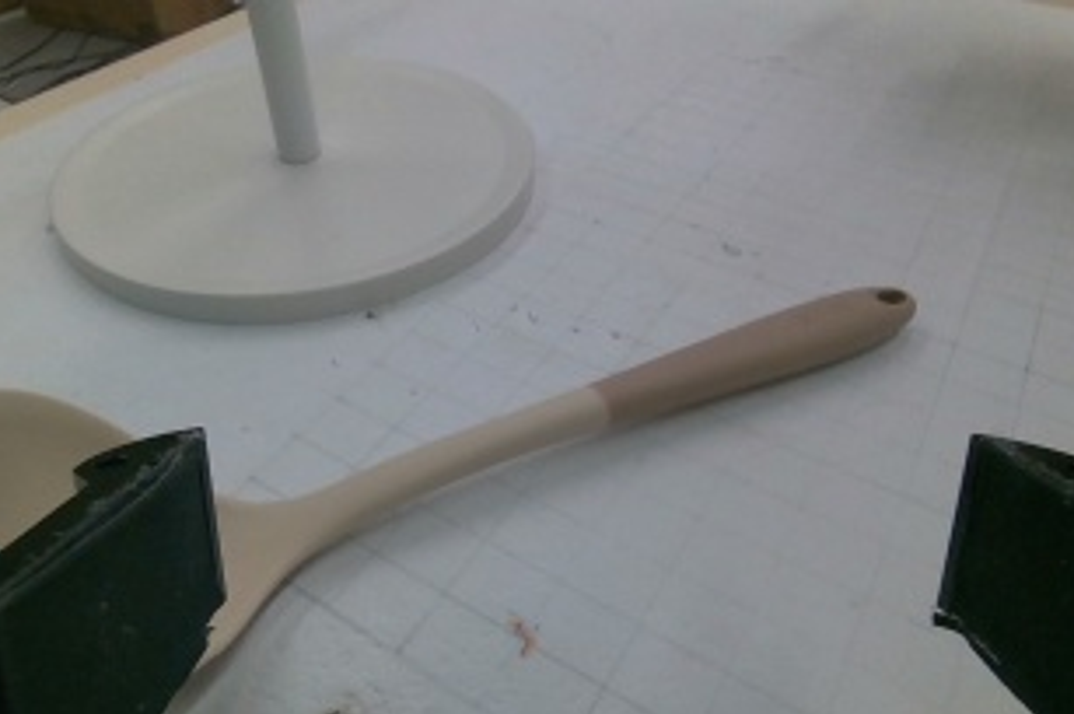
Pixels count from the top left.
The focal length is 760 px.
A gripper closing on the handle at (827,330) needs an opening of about 0.02 m.
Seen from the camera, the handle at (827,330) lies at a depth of 0.25 m.
